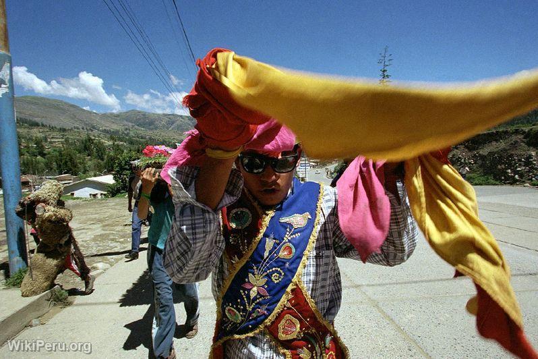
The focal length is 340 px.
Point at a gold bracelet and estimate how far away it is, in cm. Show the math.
Pixel: (222, 153)
Opposite edges: (205, 154), (240, 152)
Size in the image = √((240 − 205)² + (154 − 152)²) = 35 px
Physical size ≈ 6.4 cm
Distance = focal length × physical size ÷ size in the image = 340 × 6.4 ÷ 35 = 62.2 cm
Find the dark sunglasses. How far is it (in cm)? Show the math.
Pixel: (265, 160)
Opposite edges: (239, 161), (296, 163)
Size in the image = √((296 − 239)² + (163 − 161)²) = 57 px
Physical size ≈ 14.1 cm
Distance = focal length × physical size ÷ size in the image = 340 × 14.1 ÷ 57 = 84.1 cm
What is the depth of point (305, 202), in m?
0.89
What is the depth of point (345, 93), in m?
0.46
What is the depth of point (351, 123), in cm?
48.0
